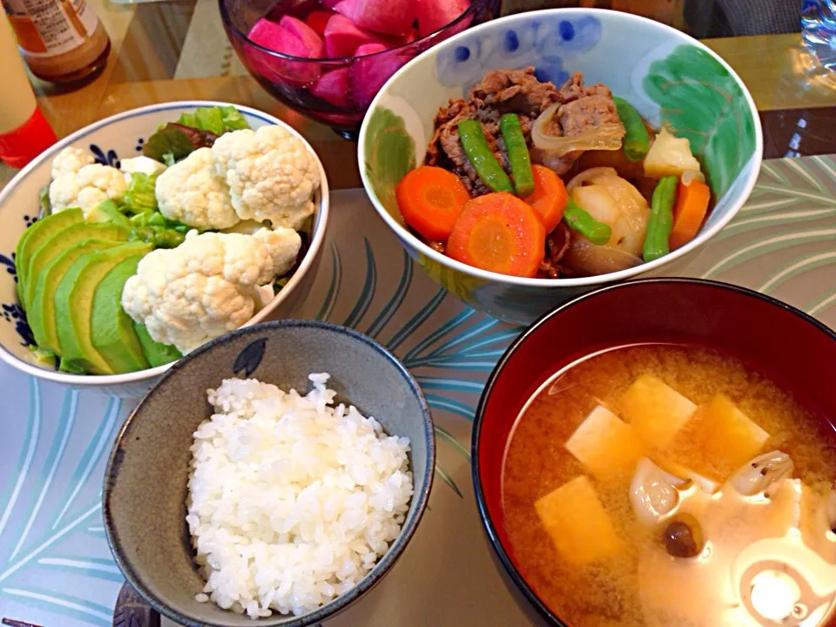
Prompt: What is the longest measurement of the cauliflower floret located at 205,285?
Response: Roughly 71 mm.

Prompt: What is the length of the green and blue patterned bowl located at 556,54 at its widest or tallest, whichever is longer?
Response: Roughly 162 mm.

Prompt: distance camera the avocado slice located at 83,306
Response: Roughly 367 mm.

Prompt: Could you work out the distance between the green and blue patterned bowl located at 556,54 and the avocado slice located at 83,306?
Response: Roughly 224 mm.

